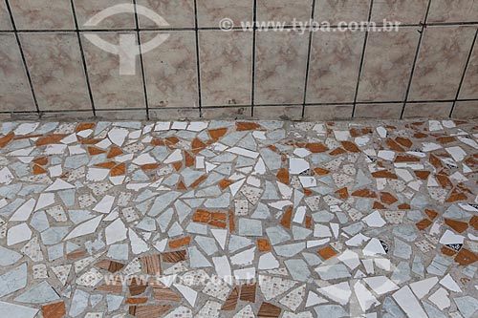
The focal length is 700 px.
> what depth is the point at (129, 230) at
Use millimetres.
1440mm
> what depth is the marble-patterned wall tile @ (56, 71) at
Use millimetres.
1675mm
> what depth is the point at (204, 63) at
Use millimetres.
1683mm
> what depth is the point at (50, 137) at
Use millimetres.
1690mm
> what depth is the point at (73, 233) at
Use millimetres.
1432mm
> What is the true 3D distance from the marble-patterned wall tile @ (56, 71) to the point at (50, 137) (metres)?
0.16m
